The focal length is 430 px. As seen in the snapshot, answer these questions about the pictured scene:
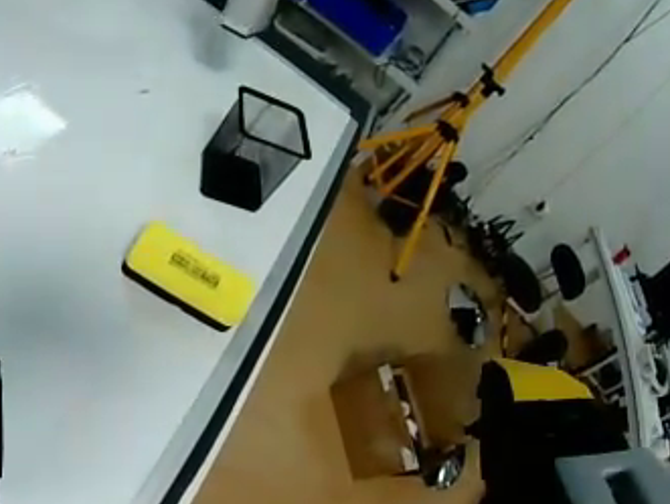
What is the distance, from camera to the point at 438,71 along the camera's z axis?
2.192m

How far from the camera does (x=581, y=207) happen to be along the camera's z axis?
2645 millimetres

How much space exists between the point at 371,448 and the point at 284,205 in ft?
3.304

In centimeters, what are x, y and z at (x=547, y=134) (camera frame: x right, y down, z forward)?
(136.1, -65.4, 236.9)

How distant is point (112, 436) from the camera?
255mm

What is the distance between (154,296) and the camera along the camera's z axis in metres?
0.333

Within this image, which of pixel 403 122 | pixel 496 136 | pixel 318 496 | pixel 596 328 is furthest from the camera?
pixel 596 328

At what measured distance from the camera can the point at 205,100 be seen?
508mm

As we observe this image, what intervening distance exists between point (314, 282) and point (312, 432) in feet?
1.864

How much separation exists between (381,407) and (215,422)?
1.003 m

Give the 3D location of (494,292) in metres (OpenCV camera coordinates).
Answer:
(1.008, 0.277, 2.551)

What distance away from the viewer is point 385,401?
1.224 metres

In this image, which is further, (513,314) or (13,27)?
(513,314)

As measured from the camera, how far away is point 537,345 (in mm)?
1349

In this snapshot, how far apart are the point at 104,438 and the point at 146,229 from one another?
177 millimetres

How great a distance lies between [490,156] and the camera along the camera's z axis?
255.3 centimetres

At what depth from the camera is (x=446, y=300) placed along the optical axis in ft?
6.996

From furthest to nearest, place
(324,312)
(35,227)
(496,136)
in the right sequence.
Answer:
(496,136) > (324,312) > (35,227)

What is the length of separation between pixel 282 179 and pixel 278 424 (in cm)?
99.5

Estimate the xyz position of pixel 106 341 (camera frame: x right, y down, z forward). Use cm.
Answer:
(-16.8, 7.4, 28.7)

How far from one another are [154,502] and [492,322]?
2.359 m

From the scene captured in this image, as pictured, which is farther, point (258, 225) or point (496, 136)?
point (496, 136)

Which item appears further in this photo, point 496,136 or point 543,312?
point 543,312
